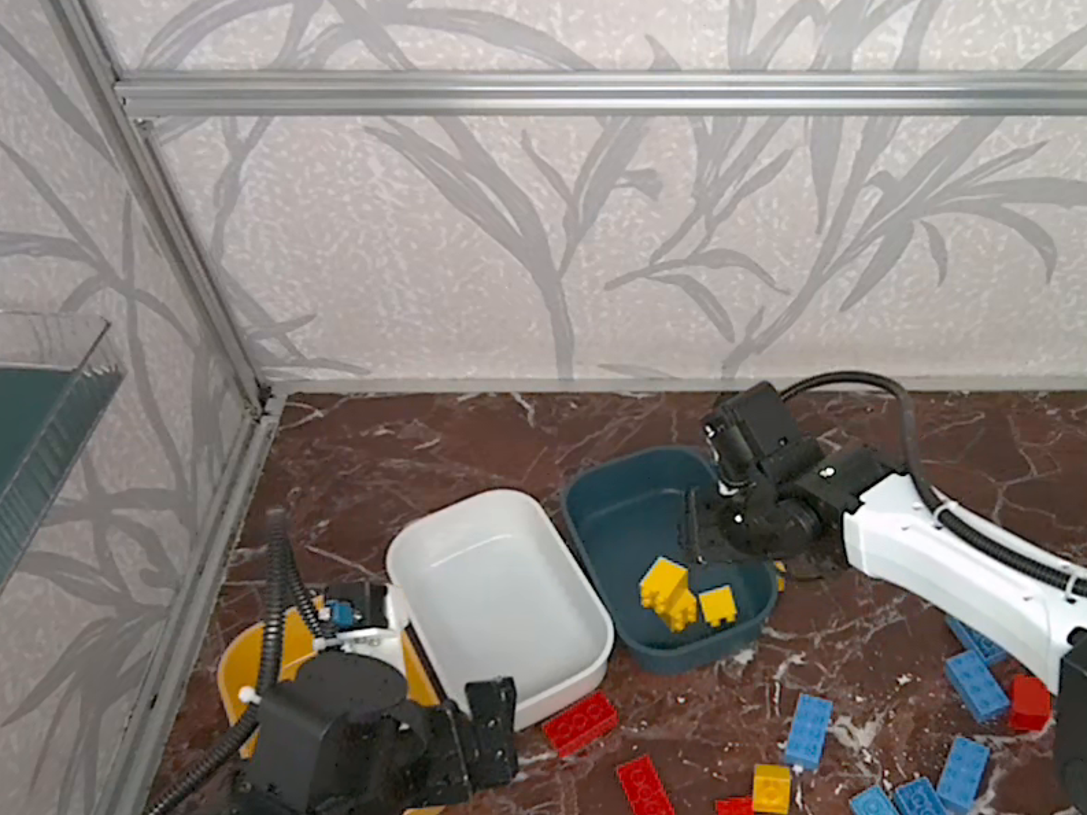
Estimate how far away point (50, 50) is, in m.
0.890
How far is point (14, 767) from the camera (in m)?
0.853
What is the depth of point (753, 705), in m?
0.967
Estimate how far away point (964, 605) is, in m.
0.614
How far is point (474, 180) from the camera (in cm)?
105.4
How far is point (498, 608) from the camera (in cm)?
104.3
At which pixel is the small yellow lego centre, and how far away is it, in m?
(771, 795), 0.896 m
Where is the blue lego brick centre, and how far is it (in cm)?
(810, 731), 93.5 cm
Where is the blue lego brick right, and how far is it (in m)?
(961, 780), 0.903 m
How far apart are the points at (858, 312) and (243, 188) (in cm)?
69.0
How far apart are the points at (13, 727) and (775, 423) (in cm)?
69.1
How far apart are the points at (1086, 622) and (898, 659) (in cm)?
45.9
